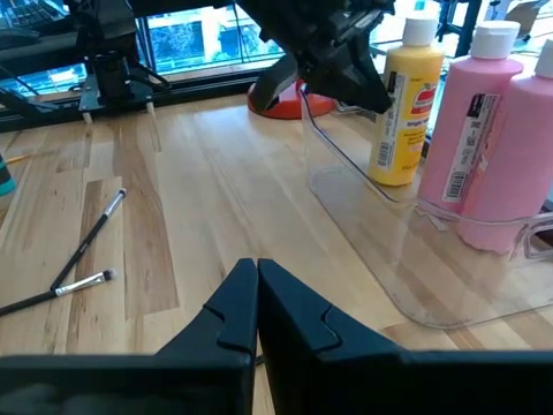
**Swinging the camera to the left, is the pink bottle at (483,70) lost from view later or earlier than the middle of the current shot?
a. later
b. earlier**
b.

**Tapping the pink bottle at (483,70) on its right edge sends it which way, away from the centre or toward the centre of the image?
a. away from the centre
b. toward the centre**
b.

